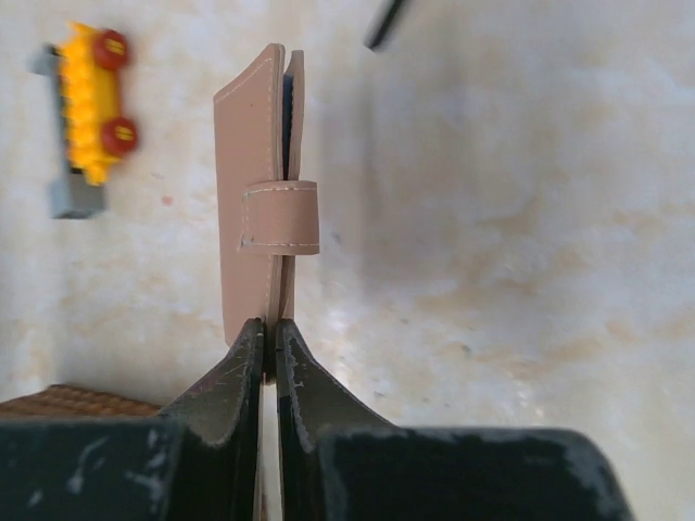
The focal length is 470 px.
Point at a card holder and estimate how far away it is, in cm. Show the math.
Position in the image: (260, 195)
Edge pixels: (260, 53), (273, 325)
Apparent span = sqrt((273 - 260)^2 + (325 - 53)^2) = 272 px
Actual span ≈ 8.4 cm
Distance from the camera = focal length * actual span / apparent span = 470 * 8.4 / 272 = 14.5 cm
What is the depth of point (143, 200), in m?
0.348
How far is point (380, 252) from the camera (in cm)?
23.2
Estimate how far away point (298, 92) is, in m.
0.144
